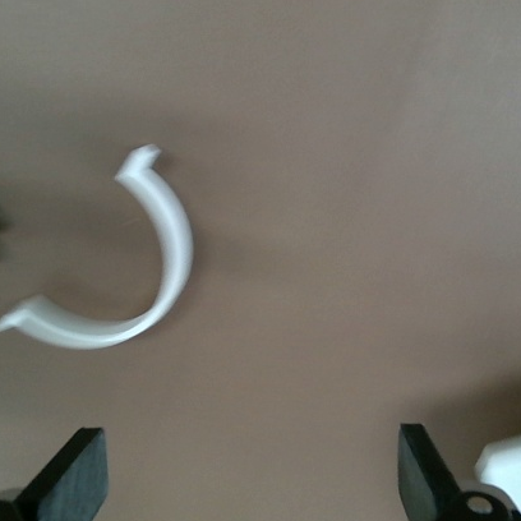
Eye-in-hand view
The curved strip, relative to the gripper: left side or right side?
Left
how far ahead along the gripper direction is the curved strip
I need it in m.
~0.252 m
